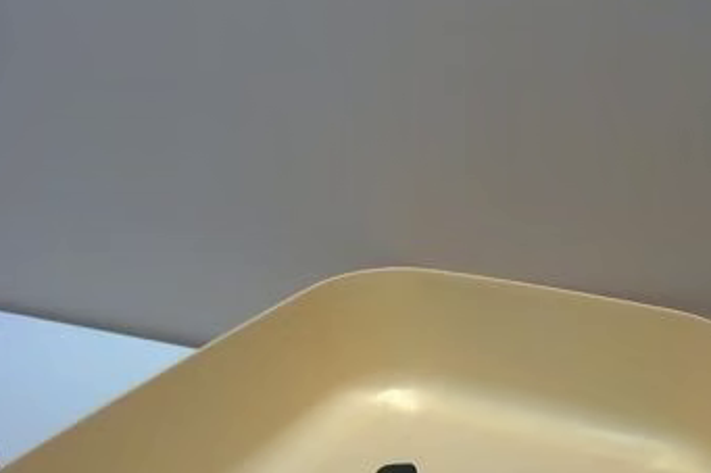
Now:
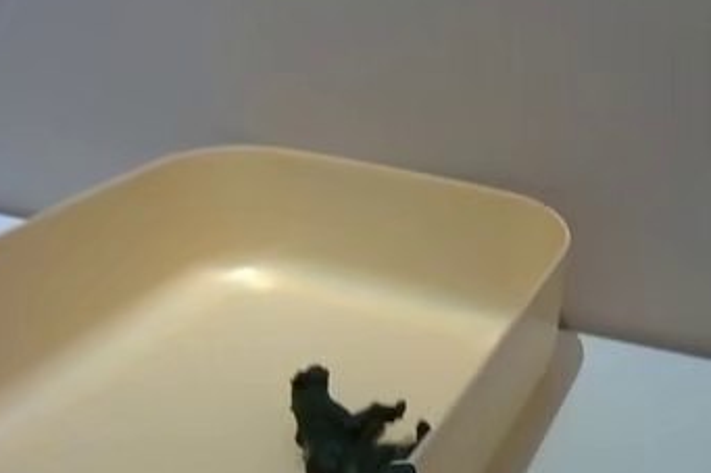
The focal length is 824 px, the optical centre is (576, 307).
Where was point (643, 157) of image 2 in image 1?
out of view
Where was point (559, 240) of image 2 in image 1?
out of view
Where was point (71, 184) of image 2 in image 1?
[211, 305]
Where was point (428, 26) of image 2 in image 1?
[600, 148]
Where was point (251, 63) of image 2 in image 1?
[411, 186]
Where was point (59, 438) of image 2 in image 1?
out of view
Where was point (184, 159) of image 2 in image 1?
[341, 281]
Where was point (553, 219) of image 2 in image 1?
out of view
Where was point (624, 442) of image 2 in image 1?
out of view
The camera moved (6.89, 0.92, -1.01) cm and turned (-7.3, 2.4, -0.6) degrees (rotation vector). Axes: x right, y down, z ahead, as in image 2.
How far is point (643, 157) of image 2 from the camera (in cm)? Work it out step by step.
Match in image 1: out of view, so can't triangulate
Estimated depth ≈ 40.6 cm
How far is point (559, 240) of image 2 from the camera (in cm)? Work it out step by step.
Match in image 1: out of view, so can't triangulate
Estimated depth ≈ 41.4 cm
